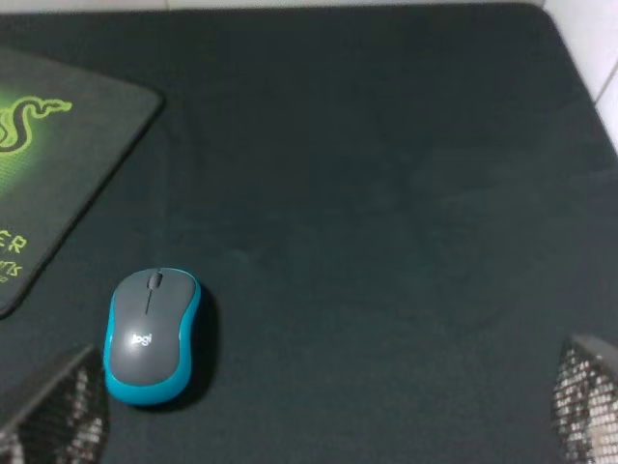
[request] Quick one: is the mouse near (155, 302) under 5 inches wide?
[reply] yes
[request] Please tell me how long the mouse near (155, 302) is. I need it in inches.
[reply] 3.6
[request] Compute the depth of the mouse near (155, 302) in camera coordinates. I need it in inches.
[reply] 15.1
